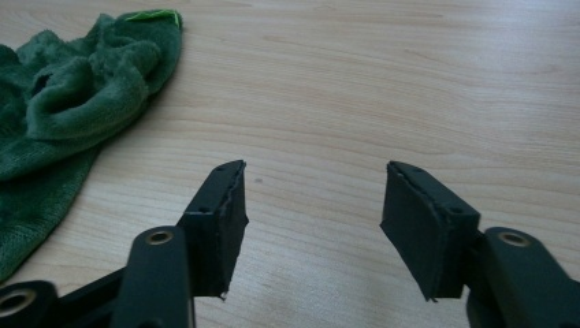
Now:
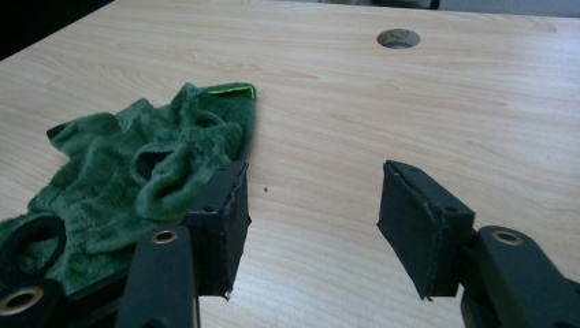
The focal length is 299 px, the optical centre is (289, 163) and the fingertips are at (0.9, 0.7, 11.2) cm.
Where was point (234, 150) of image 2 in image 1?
[148, 66]
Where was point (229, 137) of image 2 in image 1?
[141, 53]
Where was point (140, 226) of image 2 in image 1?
[31, 148]
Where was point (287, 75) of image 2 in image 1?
[219, 5]
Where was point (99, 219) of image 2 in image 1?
out of view
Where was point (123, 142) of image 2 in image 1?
[20, 73]
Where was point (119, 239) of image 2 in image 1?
[4, 165]
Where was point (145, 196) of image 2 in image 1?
[32, 112]
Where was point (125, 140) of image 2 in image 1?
[22, 70]
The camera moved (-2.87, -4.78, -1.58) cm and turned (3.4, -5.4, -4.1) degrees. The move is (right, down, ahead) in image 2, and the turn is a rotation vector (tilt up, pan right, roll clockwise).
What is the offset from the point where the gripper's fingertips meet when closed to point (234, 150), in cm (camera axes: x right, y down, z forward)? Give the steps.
In image 1: (148, 66)
Lens distortion: small
With the camera's turn undone = (148, 66) rotated by (-3.4, 5.4, 4.1) degrees = (189, 80)
Shift in y = 80 - 150 = -70 px
Pixels from centre = 80 - 163 = -83 px
Depth = (focal length * move down - pixels from centre * move ahead) / shift = (299 * (-4.78) - (-83) * (-1.58)) / (-70) = (-1429.22 - 131.14) / (-70) = -1560.36 / (-70) = 22.3 cm
Right of the camera = (x - centre x) * depth / focal length = (234 - 289) * 22.3 / 299 = -4.1 cm
Down from the camera = (y - centre y) * depth / focal length = (150 - 163) * 22.3 / 299 = -1.0 cm
Offset = (right, down, depth) - fingertips = (-4.1, -1.0, 22.3) - (0.9, 0.7, 11.2) = (-5.0, -1.7, 11.1) cm
Between the fingers? no
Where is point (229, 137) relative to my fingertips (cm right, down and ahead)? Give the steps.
In image 1: (141, 53)
Lens distortion: small
With the camera's turn undone = (141, 53) rotated by (-3.4, 5.4, 4.1) degrees = (184, 68)
Shift in y = 68 - 137 = -69 px
Pixels from centre = 68 - 163 = -95 px
Depth = (focal length * move down - pixels from centre * move ahead) / shift = (299 * (-4.78) - (-95) * (-1.58)) / (-69) = (-1429.22 - 150.1) / (-69) = -1579.32 / (-69) = 22.9 cm
Right of the camera = (x - centre x) * depth / focal length = (229 - 289) * 22.9 / 299 = -4.6 cm
Down from the camera = (y - centre y) * depth / focal length = (137 - 163) * 22.9 / 299 = -2.0 cm
Offset = (right, down, depth) - fingertips = (-4.6, -2.0, 22.9) - (0.9, 0.7, 11.2) = (-5.5, -2.7, 11.7) cm
Between the fingers? no
